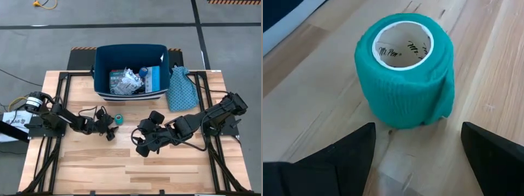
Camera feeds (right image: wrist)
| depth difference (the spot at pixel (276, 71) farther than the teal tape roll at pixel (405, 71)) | 0.078m |
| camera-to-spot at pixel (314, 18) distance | 0.185m |
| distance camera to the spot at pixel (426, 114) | 0.094m |
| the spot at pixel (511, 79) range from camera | 0.131m |
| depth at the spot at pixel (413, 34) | 0.086m |
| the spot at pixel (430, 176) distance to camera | 0.099m |
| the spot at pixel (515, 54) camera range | 0.145m |
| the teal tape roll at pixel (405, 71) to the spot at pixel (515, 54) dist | 0.127m |
